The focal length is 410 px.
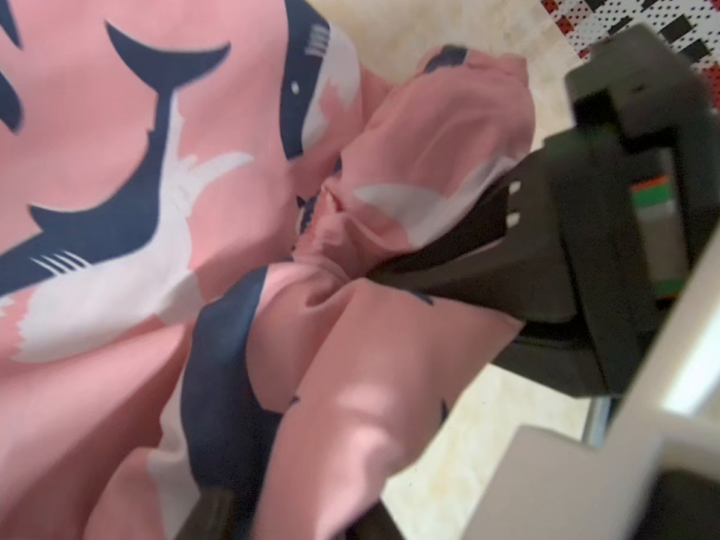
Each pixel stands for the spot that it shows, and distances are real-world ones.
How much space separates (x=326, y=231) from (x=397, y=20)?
8.81 inches

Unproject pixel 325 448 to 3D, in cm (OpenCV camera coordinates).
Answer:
(-0.8, 3.4, 8.3)

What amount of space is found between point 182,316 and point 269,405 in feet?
0.150

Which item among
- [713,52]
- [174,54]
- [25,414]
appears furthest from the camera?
[713,52]

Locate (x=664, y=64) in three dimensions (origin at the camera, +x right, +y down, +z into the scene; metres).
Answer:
(0.069, -0.045, 0.111)

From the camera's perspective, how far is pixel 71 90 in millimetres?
126

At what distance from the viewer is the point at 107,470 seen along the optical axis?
105 mm

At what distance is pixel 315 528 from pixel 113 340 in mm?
85

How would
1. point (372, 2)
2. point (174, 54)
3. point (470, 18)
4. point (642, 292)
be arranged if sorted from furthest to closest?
point (470, 18)
point (372, 2)
point (174, 54)
point (642, 292)

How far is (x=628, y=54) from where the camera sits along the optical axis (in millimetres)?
123

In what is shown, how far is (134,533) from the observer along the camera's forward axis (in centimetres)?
9.2

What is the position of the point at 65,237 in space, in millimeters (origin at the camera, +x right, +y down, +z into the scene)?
(-93, -10, 114)

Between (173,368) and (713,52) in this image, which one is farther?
(713,52)

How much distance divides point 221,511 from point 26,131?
0.123 meters

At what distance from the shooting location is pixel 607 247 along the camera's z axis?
113mm

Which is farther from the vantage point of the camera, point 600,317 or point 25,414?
point 600,317

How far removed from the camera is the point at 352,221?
0.516 ft

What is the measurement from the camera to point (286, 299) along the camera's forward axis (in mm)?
124

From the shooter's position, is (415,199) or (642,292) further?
(415,199)

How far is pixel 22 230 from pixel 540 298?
154mm

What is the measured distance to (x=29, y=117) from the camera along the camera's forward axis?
0.115m

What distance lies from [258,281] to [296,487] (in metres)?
0.064

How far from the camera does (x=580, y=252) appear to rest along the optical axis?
0.376 ft
